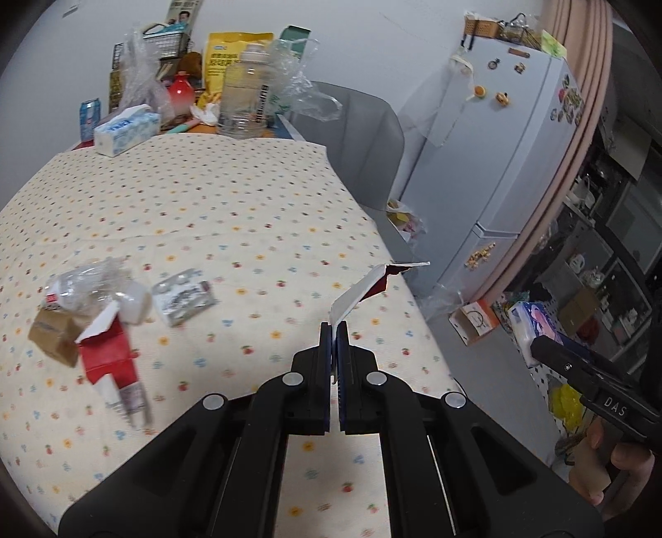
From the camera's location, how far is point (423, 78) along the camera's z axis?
0.889 m

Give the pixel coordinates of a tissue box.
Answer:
(126, 130)

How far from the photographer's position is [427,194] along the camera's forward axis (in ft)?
3.861

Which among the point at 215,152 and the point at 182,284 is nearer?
the point at 182,284

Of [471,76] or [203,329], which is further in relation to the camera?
[471,76]

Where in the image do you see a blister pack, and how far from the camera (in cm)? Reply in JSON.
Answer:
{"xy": [184, 296], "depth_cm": 15.7}

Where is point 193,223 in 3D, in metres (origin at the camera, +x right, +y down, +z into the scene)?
(-0.153, -0.047, 0.251)

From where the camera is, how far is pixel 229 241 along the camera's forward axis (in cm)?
24.7

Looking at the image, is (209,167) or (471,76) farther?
(471,76)

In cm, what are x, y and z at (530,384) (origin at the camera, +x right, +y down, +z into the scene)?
(124.6, 74.4, 108.4)

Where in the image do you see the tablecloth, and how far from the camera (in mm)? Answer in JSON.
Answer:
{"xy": [199, 215], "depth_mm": 264}

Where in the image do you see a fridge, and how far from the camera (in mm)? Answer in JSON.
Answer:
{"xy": [509, 157], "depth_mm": 739}

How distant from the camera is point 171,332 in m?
0.159

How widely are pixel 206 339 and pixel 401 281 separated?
0.207 m

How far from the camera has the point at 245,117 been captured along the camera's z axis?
18.15 inches

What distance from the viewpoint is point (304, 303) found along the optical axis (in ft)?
0.715

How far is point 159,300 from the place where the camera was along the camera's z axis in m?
0.154

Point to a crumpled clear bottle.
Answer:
(89, 282)

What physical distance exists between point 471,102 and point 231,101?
98.7 cm

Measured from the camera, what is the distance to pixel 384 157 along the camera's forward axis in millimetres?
947

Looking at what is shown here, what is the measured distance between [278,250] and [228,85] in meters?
0.436

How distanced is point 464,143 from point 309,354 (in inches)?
45.93

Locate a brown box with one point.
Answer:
[54,337]
